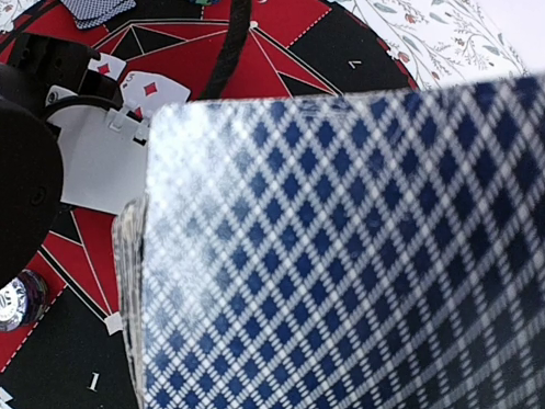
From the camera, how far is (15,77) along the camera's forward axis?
0.455 ft

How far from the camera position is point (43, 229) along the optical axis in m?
0.095

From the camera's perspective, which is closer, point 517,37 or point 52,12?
point 52,12

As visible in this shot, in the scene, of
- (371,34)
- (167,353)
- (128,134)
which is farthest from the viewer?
(371,34)

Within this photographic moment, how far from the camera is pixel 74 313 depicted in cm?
22.9

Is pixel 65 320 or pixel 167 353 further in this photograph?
pixel 65 320

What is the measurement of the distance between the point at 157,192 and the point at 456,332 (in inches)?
1.54

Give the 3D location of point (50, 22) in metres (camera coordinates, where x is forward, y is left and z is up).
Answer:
(0.292, 0.214, 0.182)

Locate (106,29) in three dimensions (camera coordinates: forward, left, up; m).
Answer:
(0.302, 0.153, 0.167)

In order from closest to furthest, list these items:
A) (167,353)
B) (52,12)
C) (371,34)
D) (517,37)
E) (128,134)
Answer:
(167,353) → (128,134) → (52,12) → (371,34) → (517,37)

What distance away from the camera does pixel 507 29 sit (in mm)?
434

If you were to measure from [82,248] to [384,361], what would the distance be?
25.2 cm

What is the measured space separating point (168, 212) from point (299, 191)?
0.016m

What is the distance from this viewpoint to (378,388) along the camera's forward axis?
4.3cm

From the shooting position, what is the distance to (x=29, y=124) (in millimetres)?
74

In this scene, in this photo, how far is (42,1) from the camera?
299 mm

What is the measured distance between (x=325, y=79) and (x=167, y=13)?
0.165 meters

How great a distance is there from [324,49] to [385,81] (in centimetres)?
6.8

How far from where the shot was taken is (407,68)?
0.363 meters

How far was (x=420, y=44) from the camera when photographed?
0.383 m

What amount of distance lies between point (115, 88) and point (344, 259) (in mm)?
189

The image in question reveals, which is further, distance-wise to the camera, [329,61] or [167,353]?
[329,61]

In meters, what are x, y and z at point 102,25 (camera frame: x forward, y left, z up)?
(0.302, 0.159, 0.172)
